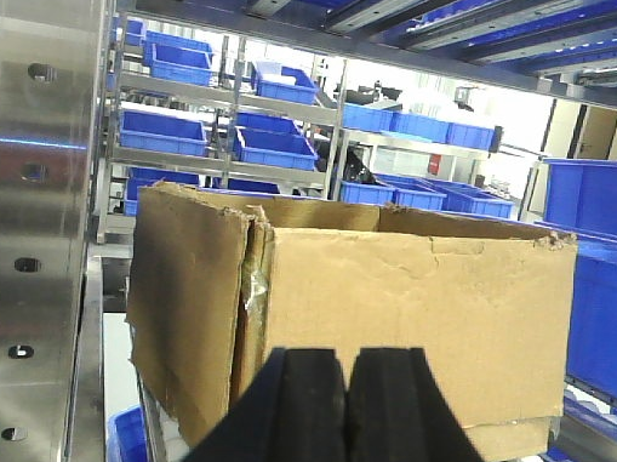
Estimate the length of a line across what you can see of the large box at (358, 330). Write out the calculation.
True span ≈ 42.5 cm
Endpoints: (128, 309), (566, 349)
Apparent span = √((566 - 128)² + (349 - 309)²) = 440 px
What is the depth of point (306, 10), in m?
0.96
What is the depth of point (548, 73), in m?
1.06
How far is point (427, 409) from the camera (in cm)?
9.3
